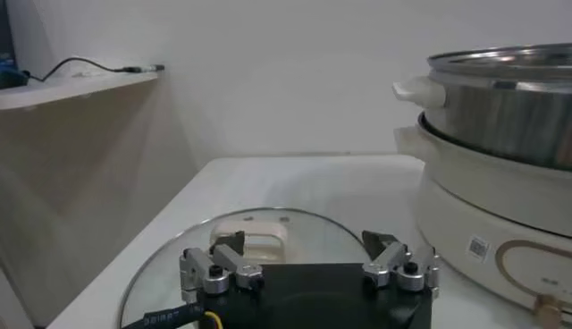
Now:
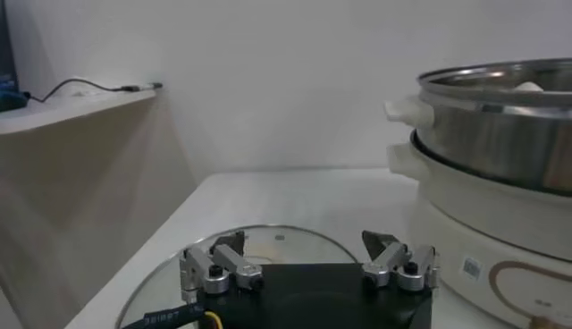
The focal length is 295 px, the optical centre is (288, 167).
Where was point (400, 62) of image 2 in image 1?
[407, 47]
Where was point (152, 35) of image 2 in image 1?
[154, 15]
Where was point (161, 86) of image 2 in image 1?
[163, 68]
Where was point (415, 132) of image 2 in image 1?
[423, 115]
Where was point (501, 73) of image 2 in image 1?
[512, 58]
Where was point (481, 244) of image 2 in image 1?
[488, 224]
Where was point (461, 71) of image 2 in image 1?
[473, 55]
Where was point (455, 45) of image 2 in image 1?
[462, 30]
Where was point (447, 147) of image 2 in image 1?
[457, 126]
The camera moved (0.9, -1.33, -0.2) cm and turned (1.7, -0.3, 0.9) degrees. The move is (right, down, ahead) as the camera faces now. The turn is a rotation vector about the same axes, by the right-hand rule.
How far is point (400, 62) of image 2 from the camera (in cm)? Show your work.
Match in image 1: (407, 47)
Lens distortion: small
Without the rotation = (407, 47) rotated by (-1.7, 0.3, -0.9) degrees = (406, 55)
Disparity in y = 55 − 62 = -7 px, too small to triangulate
Estimated depth ≈ 58.0 cm
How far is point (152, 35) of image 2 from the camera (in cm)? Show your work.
Match in image 1: (154, 15)
Lens distortion: small
Without the rotation = (154, 15) rotated by (-1.7, 0.3, -0.9) degrees = (156, 28)
Disparity in y = 28 − 35 = -7 px, too small to triangulate
Estimated depth ≈ 62.8 cm
